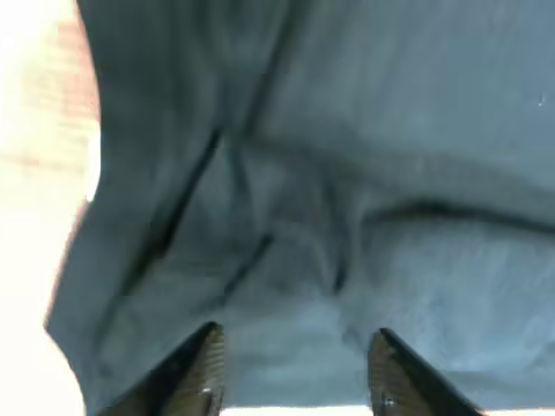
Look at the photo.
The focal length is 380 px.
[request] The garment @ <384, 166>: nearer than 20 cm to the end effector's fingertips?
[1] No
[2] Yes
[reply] 2
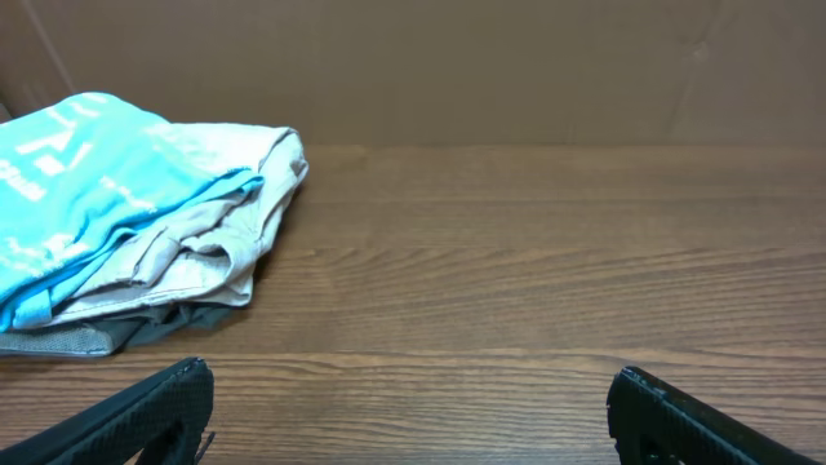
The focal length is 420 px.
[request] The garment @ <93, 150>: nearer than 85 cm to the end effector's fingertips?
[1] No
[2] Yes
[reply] 2
